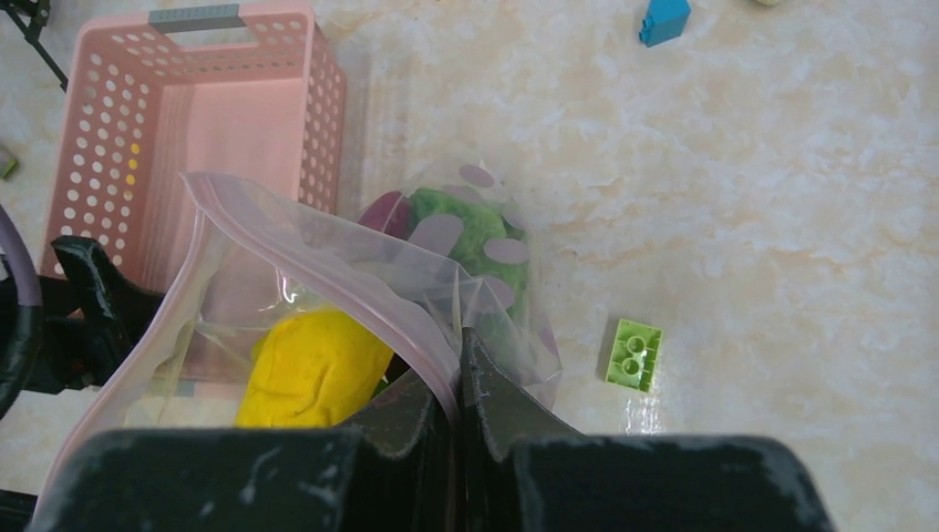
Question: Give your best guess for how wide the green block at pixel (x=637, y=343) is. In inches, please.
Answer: 1in

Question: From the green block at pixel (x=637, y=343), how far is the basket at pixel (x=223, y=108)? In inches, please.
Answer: 17in

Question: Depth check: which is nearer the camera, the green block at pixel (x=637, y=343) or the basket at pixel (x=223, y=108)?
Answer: the green block

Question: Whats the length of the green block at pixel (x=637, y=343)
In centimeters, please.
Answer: 5cm

